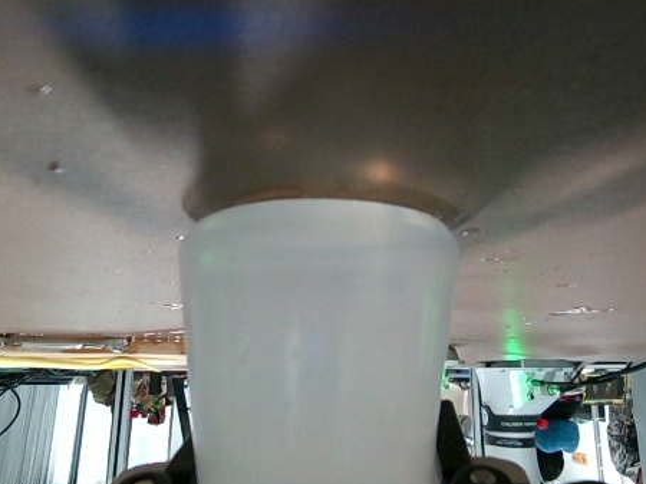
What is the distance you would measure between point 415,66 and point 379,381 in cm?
6.4

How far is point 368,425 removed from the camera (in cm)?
11.0

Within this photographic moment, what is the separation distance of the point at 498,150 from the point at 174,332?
1.398ft

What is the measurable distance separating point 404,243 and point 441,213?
1.11 inches

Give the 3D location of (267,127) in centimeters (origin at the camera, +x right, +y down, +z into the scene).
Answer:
(-0.9, -1.9, 9.3)

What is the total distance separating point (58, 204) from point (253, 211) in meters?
0.054

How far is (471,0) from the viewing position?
0.060 metres

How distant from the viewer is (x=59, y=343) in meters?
0.516

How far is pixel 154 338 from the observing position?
1.696ft

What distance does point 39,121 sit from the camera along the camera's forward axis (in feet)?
0.305

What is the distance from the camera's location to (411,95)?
0.081 m

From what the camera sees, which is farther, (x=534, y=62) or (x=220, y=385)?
(x=220, y=385)

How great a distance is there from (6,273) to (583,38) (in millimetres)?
227

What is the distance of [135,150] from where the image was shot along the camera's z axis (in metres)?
0.104

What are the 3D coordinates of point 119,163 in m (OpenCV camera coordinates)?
(-0.039, -0.015, 0.110)

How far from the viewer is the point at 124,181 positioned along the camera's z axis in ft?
0.394

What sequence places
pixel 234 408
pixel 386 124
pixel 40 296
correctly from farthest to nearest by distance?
1. pixel 40 296
2. pixel 234 408
3. pixel 386 124

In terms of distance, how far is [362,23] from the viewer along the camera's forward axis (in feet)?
0.213

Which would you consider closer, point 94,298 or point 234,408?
point 234,408

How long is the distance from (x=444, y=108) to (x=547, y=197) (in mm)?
53

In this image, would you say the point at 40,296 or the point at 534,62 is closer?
the point at 534,62

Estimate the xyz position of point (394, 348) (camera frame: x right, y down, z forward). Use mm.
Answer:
(15, 21, 112)

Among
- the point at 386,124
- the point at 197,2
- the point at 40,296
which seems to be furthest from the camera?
the point at 40,296
